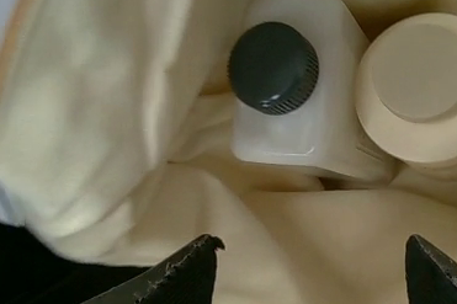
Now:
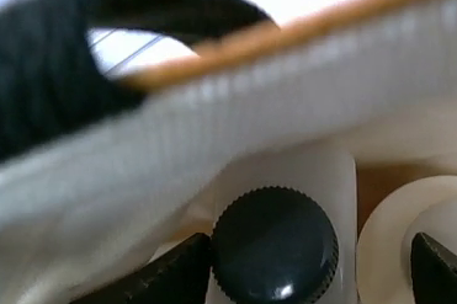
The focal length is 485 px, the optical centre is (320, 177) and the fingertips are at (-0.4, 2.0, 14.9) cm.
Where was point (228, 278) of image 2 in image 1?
[240, 86]
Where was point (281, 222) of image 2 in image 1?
[275, 49]
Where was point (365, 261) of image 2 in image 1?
[359, 83]
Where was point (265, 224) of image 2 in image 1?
[265, 51]
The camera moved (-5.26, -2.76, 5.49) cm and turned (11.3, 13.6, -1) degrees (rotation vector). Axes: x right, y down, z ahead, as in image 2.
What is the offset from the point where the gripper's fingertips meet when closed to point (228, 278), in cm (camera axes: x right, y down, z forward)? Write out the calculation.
In image 1: (240, 86)
Lens distortion: small
Corrected for the turn = (240, 86) rotated by (-11.3, -13.6, 1) degrees = (118, 178)
Disparity in x = 118 − 228 = -110 px
Pixels from centre = 118 − 320 = -202 px
Depth = (focal length × move right − pixels from centre × move ahead) / disparity = (485 × (-5.26) − (-202) × 5.49) / (-110) = (-2551.1 − (-1108.98)) / (-110) = -1442.12 / (-110) = 13.1 cm
Right of the camera = (x − centre x) × depth / focal length = (228 − 320) × 13.1 / 485 = -2.5 cm
Down from the camera = (y − centre y) × depth / focal length = (278 − 177) × 13.1 / 485 = 2.7 cm
Offset = (right, down, depth) − fingertips = (-2.5, 2.7, 13.1) − (-0.4, 2.0, 14.9) = (-2.1, 0.7, -1.8) cm
Between the fingers? maybe
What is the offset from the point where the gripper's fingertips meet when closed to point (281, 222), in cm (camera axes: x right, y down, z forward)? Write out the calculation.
In image 1: (275, 49)
Lens distortion: small
Corrected for the turn = (275, 49) rotated by (-11.3, -13.6, 1) degrees = (159, 142)
Disparity in x = 159 − 281 = -122 px
Pixels from centre = 159 − 320 = -161 px
Depth = (focal length × move right − pixels from centre × move ahead) / disparity = (485 × (-5.26) − (-161) × 5.49) / (-122) = (-2551.1 − (-883.89)) / (-122) = -1667.21 / (-122) = 13.7 cm
Right of the camera = (x − centre x) × depth / focal length = (281 − 320) × 13.7 / 485 = -1.1 cm
Down from the camera = (y − centre y) × depth / focal length = (222 − 177) × 13.7 / 485 = 1.3 cm
Offset = (right, down, depth) − fingertips = (-1.1, 1.3, 13.7) − (-0.4, 2.0, 14.9) = (-0.7, -0.7, -1.2) cm
Between the fingers? maybe
